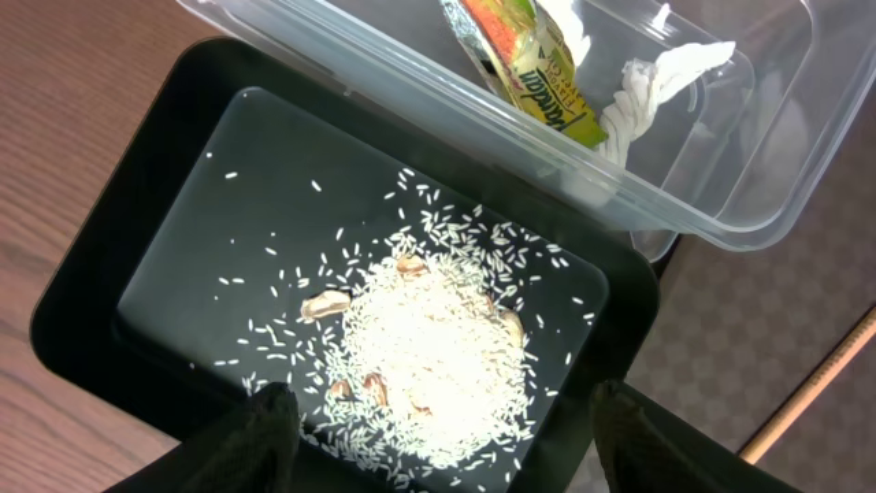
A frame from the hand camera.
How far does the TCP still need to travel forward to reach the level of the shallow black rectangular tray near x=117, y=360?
The shallow black rectangular tray near x=117, y=360: 12 cm.
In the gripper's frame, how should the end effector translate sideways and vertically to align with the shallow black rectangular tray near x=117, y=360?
The gripper should go 18 cm left and 9 cm down.
